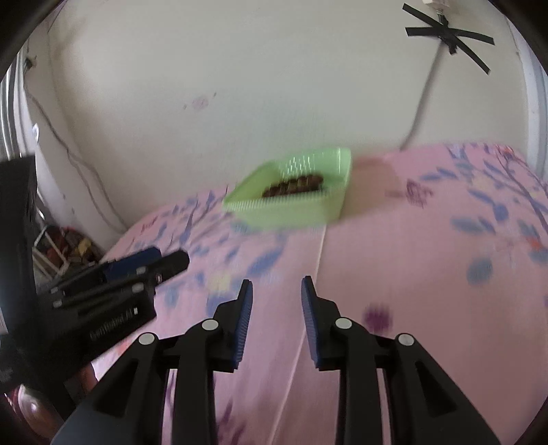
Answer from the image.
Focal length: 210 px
Is the spot at (157,141) further back in the scene than the spot at (304,230)?
yes
Work out how far the spot at (217,129) is from the camera's viewpoint. Answer in a sentence.
The depth is 38.1 cm.
Say whether the spot at (322,178) sits closer to the lens than the spot at (173,118) does.
yes
Which has the lower depth value, the spot at (116,254) or the spot at (321,84)? Answer in a sentence.
The spot at (321,84) is the nearer one.
The spot at (217,129) to the spot at (116,254), how far? Tell me briefly.
Estimated: 41.5 cm.
